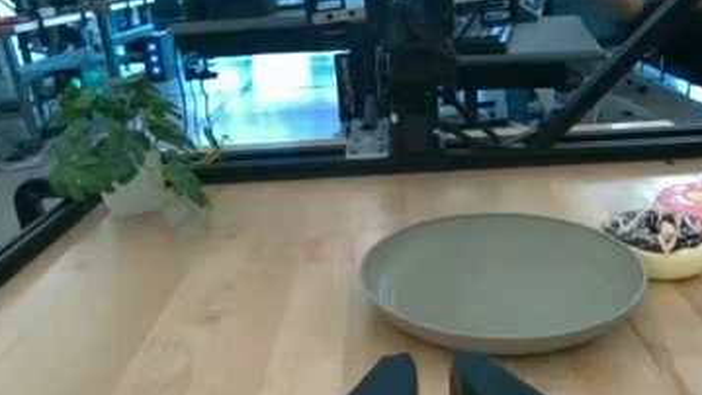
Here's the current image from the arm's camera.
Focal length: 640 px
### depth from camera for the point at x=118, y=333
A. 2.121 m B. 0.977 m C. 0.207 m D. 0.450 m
D

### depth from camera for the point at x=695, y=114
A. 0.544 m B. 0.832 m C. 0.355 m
B

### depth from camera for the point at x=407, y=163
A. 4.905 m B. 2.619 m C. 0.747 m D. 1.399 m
C

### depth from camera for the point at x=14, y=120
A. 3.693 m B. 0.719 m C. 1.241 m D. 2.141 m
A

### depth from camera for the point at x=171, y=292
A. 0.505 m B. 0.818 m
A

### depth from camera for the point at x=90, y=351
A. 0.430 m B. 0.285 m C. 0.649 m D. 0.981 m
A

